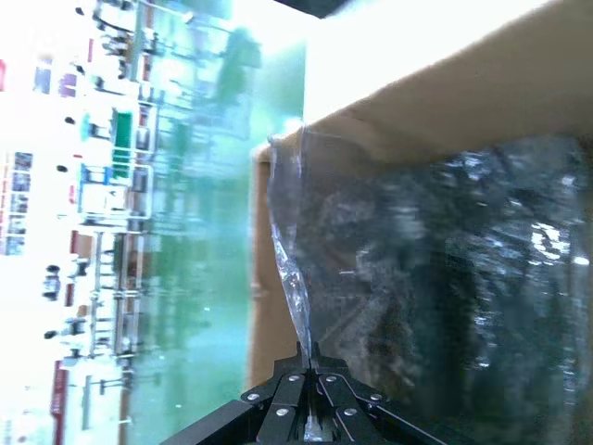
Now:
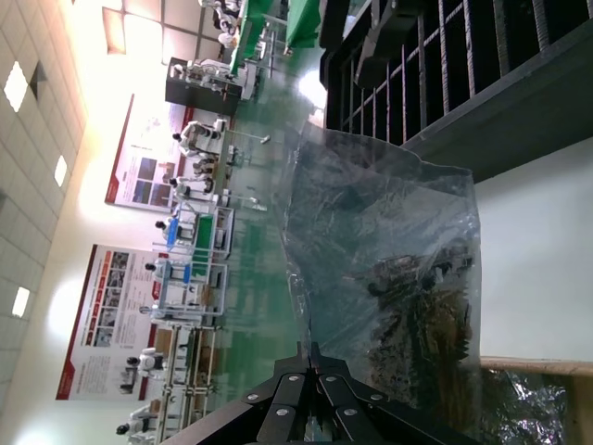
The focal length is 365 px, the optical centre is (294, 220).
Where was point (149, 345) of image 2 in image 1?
[71, 252]
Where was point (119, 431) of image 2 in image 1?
[46, 336]
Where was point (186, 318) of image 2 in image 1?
[110, 223]
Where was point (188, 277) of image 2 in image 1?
[108, 180]
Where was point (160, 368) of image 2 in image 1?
[85, 274]
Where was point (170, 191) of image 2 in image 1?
[77, 79]
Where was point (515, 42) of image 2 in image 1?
out of view
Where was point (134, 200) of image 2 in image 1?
[34, 90]
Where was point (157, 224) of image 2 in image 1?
[66, 120]
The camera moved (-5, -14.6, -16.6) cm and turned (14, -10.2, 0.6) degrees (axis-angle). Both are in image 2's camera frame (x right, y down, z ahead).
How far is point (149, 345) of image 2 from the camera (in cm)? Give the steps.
Same point in image 1: (71, 252)
Lens distortion: small
Without the rotation = (71, 252) rotated by (-14, 10.2, -0.6) degrees = (145, 341)
Parallax in x = 145 − 149 = -4 px, too small to triangulate
Depth by eye ≈ 715.9 cm
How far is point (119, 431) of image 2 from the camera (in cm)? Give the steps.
Same point in image 1: (46, 336)
Lens distortion: small
Without the rotation = (46, 336) rotated by (-14, 10.2, -0.6) degrees = (112, 429)
Parallax in x = 112 − 119 = -7 px, too small to triangulate
Depth by eye ≈ 601.0 cm
